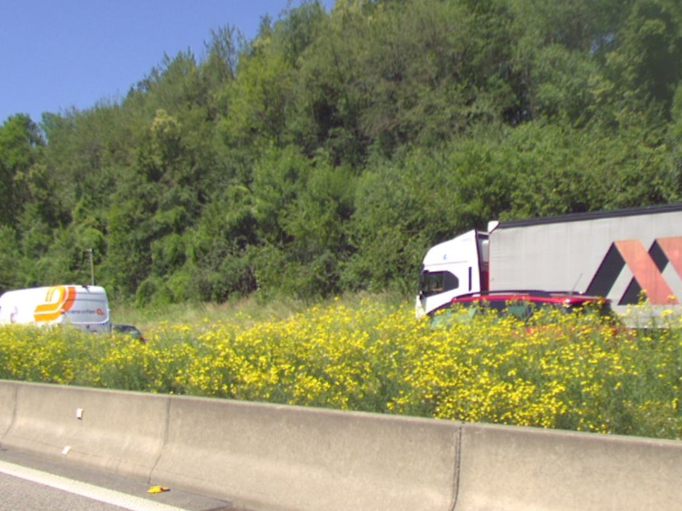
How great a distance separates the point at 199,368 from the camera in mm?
8389

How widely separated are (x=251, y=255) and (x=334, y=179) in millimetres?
6161

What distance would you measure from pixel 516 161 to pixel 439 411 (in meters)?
30.1

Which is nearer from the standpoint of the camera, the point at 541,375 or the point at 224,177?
the point at 541,375

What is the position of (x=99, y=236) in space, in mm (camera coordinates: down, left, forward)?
(-1634, 21471, 72383)

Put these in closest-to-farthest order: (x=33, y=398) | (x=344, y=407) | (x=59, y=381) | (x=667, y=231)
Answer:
(x=344, y=407), (x=33, y=398), (x=59, y=381), (x=667, y=231)

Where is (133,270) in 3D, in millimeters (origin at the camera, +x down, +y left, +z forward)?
(1194, 16815, 65786)

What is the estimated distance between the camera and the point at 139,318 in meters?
25.6

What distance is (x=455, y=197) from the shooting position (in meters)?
36.5

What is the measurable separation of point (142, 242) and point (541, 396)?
58640 millimetres

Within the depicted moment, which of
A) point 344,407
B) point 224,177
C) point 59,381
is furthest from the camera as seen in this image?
point 224,177

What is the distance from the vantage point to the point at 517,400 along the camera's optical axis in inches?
222

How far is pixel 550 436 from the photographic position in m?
4.90

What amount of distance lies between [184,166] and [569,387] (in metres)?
61.1

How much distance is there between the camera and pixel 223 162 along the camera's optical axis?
206 ft

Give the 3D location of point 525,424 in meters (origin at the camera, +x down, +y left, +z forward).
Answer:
(1.14, -1.27, 5.58)

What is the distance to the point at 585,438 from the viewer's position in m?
4.77

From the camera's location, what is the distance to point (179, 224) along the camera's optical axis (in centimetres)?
6235

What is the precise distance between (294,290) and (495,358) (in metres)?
37.5

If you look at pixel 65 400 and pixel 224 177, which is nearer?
pixel 65 400

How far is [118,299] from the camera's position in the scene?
2522 centimetres

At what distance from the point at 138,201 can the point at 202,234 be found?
517 inches
